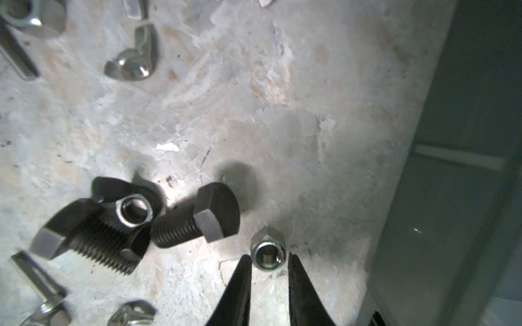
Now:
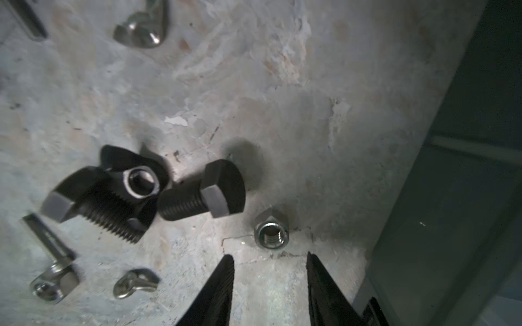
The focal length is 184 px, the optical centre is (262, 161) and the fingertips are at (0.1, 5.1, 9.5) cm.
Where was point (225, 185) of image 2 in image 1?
[218, 208]
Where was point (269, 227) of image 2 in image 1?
[265, 247]
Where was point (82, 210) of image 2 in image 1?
[73, 245]
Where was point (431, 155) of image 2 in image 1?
[417, 163]
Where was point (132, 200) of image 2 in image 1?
[125, 229]
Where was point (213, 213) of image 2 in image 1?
[207, 237]
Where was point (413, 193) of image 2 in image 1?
[405, 201]
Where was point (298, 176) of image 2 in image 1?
[291, 193]
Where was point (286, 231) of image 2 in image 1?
[283, 249]
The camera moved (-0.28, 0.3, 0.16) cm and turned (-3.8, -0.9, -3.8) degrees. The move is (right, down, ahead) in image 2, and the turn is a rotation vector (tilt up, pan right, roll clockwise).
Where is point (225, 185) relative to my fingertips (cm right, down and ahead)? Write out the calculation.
Same point in image 1: (218, 208)
Lens distortion: small
Corrected for the turn = (218, 208) rotated by (3.8, 0.9, 3.8) degrees = (219, 192)
Disparity in y = 192 - 185 = 7 px, too small to triangulate
Estimated depth ≈ 8.0 cm
Right of the camera = (x - centre x) × depth / focal length = (225 - 262) × 8.0 / 184 = -1.6 cm
Down from the camera = (y - centre y) × depth / focal length = (185 - 161) × 8.0 / 184 = 1.0 cm
From the fingertips = (right, down, depth) - fingertips = (-1.6, 1.0, 8.0) - (0.1, 5.1, 9.5) = (-1.7, -4.1, -1.5) cm
Is that point where the fingertips would close? no
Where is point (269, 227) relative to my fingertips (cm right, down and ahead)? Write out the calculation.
Same point in image 1: (265, 247)
Lens distortion: small
Corrected for the turn = (265, 247) rotated by (3.8, 0.9, 3.8) degrees = (263, 233)
Disparity in x = 263 - 269 = -6 px, too small to triangulate
Estimated depth ≈ 10.3 cm
Right of the camera ≈ 0.4 cm
Down from the camera ≈ 3.5 cm
From the fingertips = (right, down, depth) - fingertips = (0.4, 3.5, 10.3) - (0.1, 5.1, 9.5) = (0.3, -1.6, 0.8) cm
Is that point where the fingertips would close? maybe
